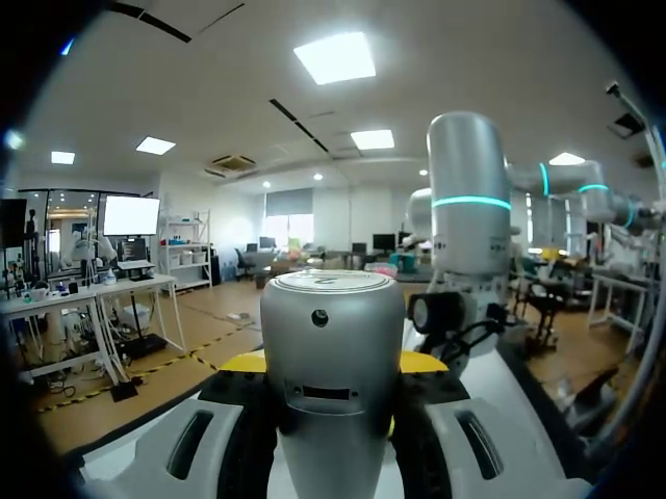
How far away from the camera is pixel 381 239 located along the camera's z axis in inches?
198.54

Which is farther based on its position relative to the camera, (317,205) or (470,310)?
(317,205)

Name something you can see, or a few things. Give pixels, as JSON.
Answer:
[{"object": "probe", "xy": [331, 386]}]

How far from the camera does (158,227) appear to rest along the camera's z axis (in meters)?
3.395

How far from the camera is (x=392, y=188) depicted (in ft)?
16.660

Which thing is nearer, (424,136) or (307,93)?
(307,93)

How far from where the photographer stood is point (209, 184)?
4510mm

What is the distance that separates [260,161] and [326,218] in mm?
2136

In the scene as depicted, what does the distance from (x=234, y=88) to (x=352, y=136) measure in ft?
6.133

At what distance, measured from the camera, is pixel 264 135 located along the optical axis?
2803 millimetres

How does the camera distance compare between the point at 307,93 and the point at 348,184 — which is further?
the point at 348,184

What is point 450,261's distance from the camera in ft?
0.663

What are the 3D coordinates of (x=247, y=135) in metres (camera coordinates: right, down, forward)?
(-1.349, -1.808, 2.719)

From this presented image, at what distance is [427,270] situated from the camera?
2086 mm

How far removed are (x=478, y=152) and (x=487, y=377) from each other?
42.7 cm

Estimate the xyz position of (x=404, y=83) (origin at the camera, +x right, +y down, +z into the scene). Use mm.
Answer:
(668, -1755, 1641)

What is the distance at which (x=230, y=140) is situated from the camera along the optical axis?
2792 millimetres

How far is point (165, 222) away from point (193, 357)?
10.689 ft
